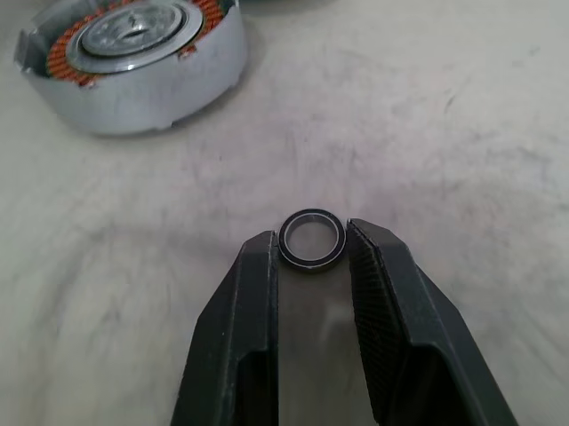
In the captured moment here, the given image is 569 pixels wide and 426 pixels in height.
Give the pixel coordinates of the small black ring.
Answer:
(311, 266)

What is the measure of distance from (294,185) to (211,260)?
3.8 cm

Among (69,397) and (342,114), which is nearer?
(69,397)

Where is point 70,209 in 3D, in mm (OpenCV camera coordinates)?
(-79, -1, 130)

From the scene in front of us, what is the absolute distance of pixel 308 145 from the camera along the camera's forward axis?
132 millimetres

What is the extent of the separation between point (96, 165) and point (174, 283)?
0.070 meters

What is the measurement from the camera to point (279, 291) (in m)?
0.103

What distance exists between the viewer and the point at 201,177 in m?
0.130

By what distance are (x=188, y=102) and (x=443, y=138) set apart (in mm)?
98

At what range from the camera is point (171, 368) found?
3.60 inches

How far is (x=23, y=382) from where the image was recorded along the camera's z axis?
0.094m

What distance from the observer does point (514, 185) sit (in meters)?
0.112

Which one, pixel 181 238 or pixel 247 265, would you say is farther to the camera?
pixel 181 238

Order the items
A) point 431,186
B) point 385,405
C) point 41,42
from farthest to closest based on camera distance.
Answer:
point 41,42 > point 431,186 > point 385,405

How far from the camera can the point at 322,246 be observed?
0.351 ft

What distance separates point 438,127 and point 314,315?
0.084 m

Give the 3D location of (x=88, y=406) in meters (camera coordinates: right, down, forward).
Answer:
(-0.049, 0.050, 0.089)

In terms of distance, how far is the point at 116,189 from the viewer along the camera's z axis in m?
0.132
